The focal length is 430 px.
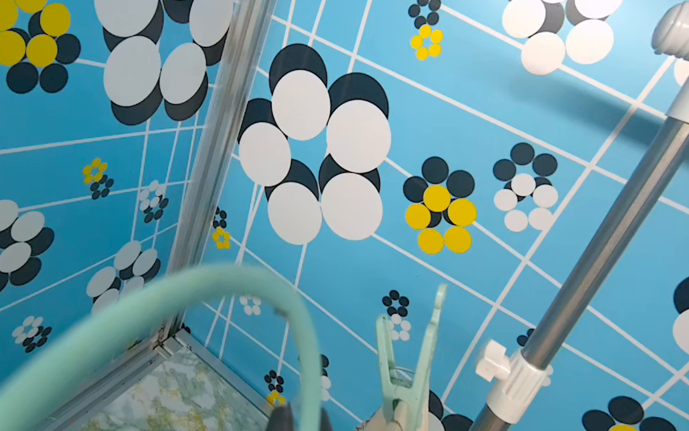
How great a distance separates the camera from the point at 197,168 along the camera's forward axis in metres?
0.65

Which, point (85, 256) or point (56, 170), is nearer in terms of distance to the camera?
point (56, 170)

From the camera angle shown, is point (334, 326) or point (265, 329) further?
point (265, 329)

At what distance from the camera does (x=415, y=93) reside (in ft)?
1.76

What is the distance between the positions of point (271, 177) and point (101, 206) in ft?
0.79

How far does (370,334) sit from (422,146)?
26.9cm

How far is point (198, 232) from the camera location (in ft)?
2.25

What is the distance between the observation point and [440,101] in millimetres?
530

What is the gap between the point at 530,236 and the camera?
0.54 m

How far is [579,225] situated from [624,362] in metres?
0.15

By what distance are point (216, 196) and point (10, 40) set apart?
1.246ft

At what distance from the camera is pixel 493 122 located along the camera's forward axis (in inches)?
20.37

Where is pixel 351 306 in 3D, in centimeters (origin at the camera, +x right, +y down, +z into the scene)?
(0.7, 12.3, 64.3)

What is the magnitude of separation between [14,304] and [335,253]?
0.41m

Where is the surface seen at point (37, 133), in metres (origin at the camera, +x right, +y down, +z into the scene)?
(-0.304, -0.076, 0.379)

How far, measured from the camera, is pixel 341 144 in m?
0.58

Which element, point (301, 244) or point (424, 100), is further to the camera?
point (301, 244)

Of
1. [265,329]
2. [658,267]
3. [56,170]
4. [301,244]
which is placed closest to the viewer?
[56,170]

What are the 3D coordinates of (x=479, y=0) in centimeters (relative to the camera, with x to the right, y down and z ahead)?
(14.8, -22.8, 49.0)

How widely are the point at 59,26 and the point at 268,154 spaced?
0.32 meters

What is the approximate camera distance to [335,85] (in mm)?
566

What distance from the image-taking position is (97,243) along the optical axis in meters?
0.53

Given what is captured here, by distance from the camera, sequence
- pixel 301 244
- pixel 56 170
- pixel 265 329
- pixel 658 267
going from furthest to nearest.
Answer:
pixel 265 329
pixel 301 244
pixel 658 267
pixel 56 170
